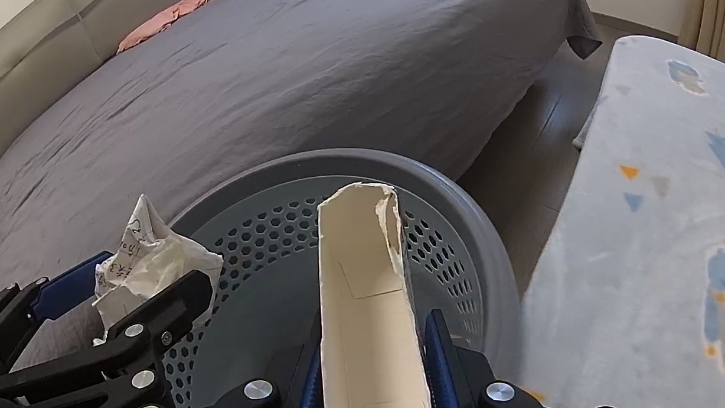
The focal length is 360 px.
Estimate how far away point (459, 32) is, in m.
0.468
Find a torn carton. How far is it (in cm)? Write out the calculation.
Pixel: (368, 327)
Opposite edges: (320, 342), (416, 328)
Size in the image = √((416 - 320)² + (342 - 328)²) = 97 px
Physical size ≈ 2.6 cm
Distance from the camera = focal length × physical size / size in the image = 360 × 2.6 / 97 = 9.6 cm
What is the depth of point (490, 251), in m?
0.173
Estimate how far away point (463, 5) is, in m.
0.476
